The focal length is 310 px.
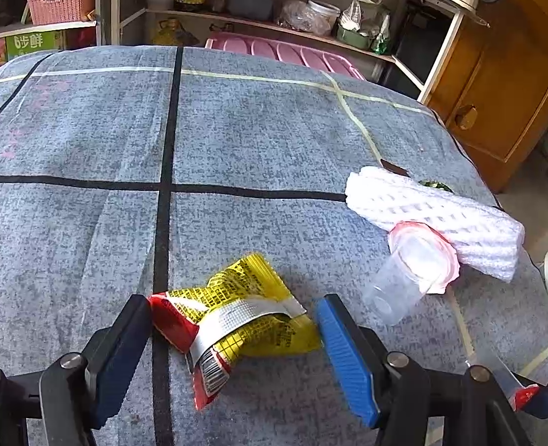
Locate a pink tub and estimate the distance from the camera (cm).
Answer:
[280, 51], 90.9 cm

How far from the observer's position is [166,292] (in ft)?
0.38

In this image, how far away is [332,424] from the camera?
0.11m

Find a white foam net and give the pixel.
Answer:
(433, 214)

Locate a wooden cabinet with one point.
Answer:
(527, 36)

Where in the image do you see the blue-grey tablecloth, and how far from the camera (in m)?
[67,170], 0.151 m

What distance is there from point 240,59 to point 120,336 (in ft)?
1.00

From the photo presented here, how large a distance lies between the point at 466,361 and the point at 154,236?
0.626 ft

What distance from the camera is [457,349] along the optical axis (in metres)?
0.14

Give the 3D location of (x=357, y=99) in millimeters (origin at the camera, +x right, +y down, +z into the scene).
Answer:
(95, -134, 308)

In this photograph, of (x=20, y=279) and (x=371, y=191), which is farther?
(x=371, y=191)

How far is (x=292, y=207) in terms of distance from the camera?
181 mm

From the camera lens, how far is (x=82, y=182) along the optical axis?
15.0cm

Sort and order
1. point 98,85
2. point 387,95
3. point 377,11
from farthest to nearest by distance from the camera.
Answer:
point 377,11, point 387,95, point 98,85

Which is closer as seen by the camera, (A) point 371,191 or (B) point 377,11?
(A) point 371,191

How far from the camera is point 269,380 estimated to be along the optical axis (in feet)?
0.38

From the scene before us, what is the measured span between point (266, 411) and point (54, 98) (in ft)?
0.89

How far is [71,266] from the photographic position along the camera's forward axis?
11.8cm

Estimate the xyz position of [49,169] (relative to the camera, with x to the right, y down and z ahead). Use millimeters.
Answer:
(-136, -33, 147)

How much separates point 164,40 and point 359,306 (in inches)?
47.28

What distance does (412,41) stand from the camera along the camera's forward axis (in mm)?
968
